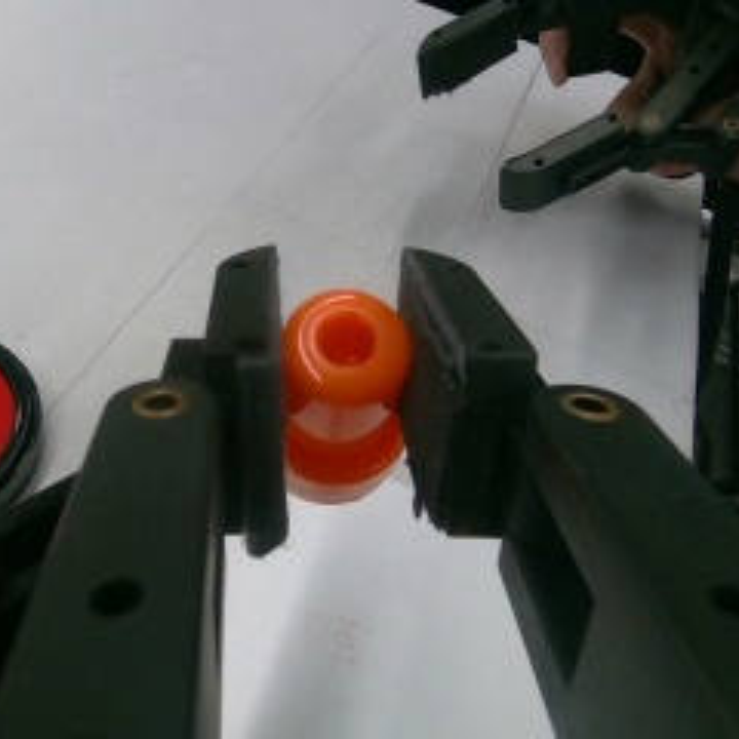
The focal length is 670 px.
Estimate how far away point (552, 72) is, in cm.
27.8
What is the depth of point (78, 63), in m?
0.32
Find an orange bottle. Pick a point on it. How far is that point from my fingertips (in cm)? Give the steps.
Where the fingertips would meet: at (322, 340), depth: about 10.8 cm
Orange bottle: at (343, 331), depth: about 10.5 cm
Ahead = object depth - fingertip depth = 10.5 - 10.8 = -0.3 cm
Right of the fingertips: about 0.3 cm
Down from the fingertips: about -0.1 cm
Straight-line distance = sqrt(ahead^2 + right^2 + down^2) = sqrt((-0.3)^2 + 0.3^2 + (-0.1)^2) = 0.4 cm
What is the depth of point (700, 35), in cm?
22.3
